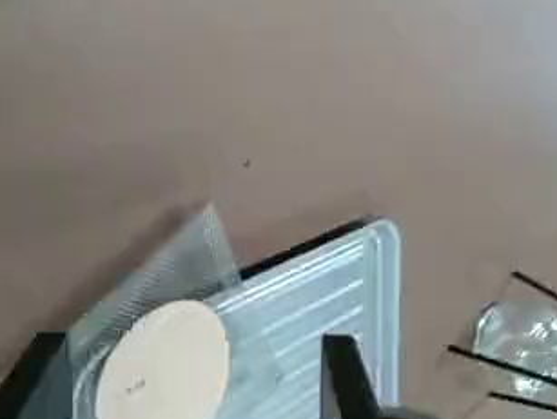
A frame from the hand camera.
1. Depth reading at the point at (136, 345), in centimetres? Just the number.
33.8
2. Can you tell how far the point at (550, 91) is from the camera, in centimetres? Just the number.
65.7
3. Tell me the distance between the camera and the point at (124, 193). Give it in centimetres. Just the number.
32.8
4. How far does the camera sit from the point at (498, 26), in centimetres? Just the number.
56.0
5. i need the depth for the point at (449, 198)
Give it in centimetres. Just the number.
55.7
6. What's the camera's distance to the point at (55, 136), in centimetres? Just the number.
29.4
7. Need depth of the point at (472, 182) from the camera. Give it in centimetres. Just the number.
58.2
